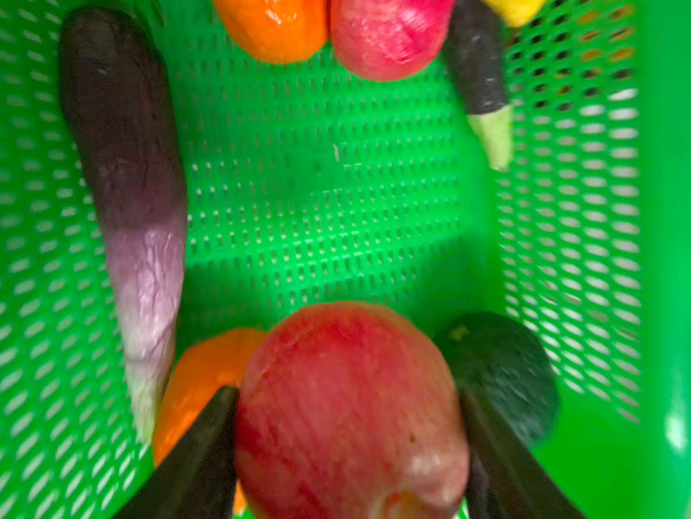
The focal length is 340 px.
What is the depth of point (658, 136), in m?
0.128
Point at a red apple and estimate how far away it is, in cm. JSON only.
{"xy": [349, 430], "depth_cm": 6.8}
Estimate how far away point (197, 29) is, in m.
0.167
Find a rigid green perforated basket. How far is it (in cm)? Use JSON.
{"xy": [349, 199], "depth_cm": 19.4}
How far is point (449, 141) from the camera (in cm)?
20.4
